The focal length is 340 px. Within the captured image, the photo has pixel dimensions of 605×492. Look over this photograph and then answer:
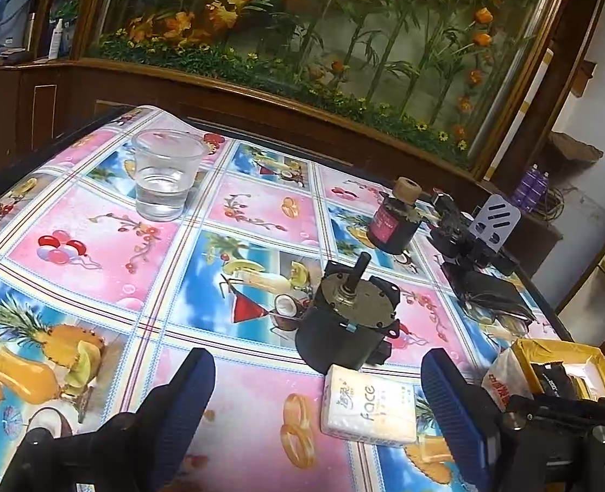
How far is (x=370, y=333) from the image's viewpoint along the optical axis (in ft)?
0.68

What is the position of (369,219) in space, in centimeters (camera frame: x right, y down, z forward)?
(10.0, -4.0, 49.5)

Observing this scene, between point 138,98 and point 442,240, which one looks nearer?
point 442,240

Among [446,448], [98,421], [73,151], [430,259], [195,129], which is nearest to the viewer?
[98,421]

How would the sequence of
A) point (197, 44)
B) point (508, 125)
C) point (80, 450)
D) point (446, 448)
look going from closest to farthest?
point (80, 450), point (446, 448), point (197, 44), point (508, 125)

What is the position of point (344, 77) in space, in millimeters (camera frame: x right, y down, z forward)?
(160, -681, 1219)

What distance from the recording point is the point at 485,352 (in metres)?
0.32

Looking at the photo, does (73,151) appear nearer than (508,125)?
Yes

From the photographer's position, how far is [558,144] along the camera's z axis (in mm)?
1225

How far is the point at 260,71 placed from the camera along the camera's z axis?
1.19m

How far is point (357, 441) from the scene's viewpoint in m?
0.19

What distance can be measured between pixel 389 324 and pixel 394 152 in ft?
3.98

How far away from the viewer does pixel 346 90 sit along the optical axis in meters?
1.24

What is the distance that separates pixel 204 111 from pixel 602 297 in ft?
6.12

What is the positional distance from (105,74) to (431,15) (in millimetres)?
1327

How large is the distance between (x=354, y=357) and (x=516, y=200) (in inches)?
60.76

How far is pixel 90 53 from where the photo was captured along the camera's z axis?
3.278 feet

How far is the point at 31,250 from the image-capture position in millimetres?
209

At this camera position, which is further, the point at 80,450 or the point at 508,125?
the point at 508,125

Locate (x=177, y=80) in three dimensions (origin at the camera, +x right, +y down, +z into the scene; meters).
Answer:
(-0.468, -0.615, 1.072)

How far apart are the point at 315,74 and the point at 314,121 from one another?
20.7 centimetres

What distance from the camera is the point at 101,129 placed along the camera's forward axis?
406 mm

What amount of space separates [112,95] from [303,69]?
0.77 metres
